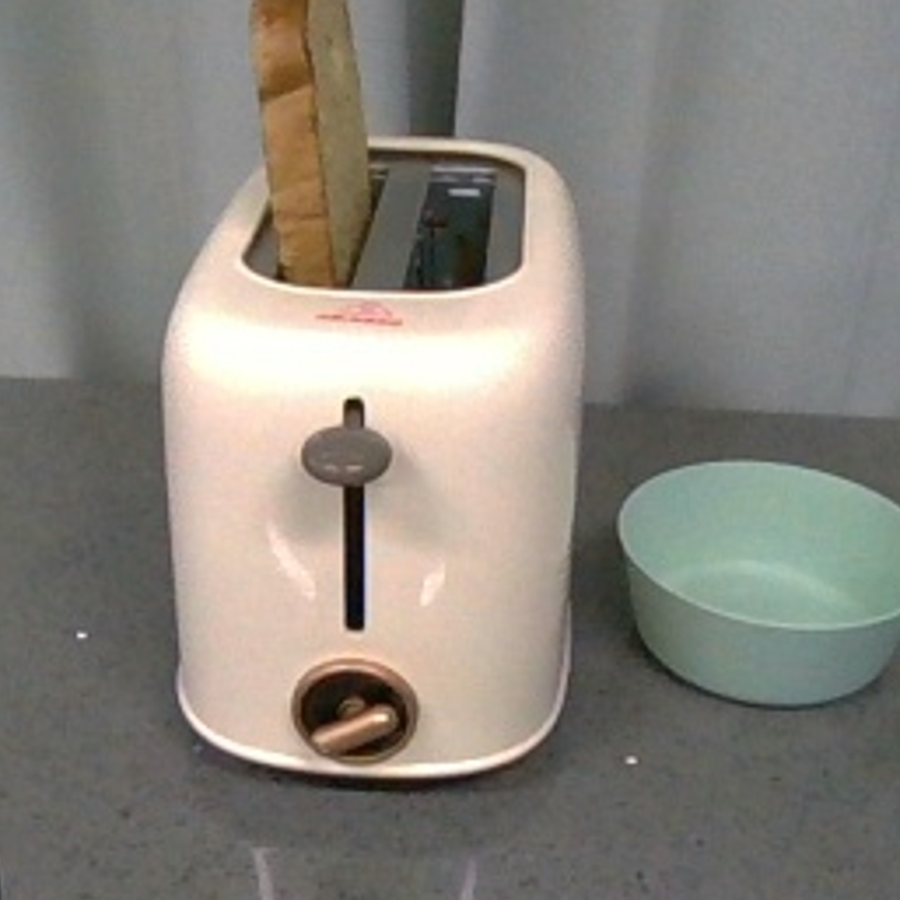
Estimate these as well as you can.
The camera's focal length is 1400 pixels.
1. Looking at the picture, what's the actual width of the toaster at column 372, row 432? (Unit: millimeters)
Best guess: 123 millimeters.
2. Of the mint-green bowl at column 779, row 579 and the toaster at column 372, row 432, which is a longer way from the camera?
The mint-green bowl is further away.
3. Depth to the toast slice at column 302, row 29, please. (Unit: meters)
That's 0.423 meters.
